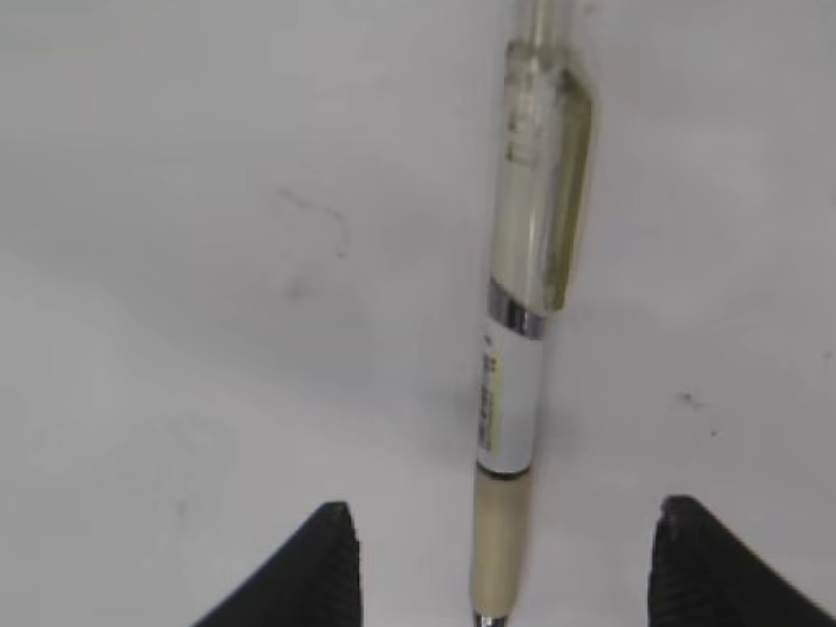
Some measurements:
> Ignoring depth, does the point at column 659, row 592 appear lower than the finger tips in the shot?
Yes.
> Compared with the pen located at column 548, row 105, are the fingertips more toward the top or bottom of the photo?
The fingertips are nearer the bottom of the photo than the pen located at column 548, row 105.
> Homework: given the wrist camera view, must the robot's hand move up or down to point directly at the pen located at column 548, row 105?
Go up.
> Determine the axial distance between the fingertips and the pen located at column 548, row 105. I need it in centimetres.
4.2 centimetres.
